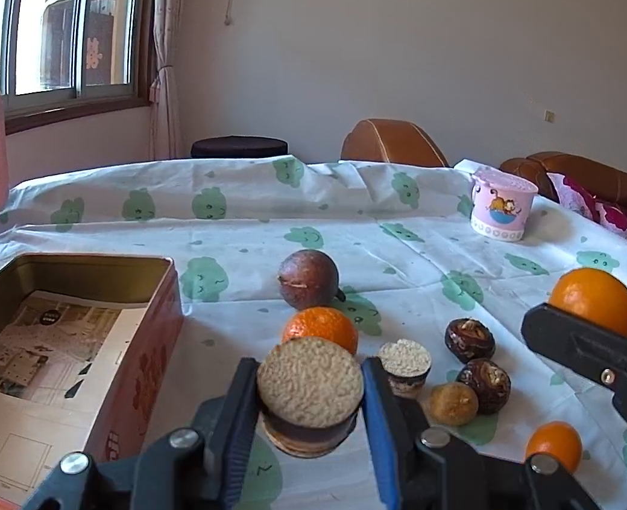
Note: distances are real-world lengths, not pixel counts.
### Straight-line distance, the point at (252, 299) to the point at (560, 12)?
About 330.9 cm.

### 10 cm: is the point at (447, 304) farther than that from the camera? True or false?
True.

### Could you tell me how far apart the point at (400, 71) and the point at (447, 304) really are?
About 244.8 cm.

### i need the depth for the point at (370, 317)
About 28.4 cm.

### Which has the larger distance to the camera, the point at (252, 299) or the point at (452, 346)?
The point at (252, 299).

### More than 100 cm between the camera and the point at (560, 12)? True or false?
True.

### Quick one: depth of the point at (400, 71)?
About 230.6 cm.

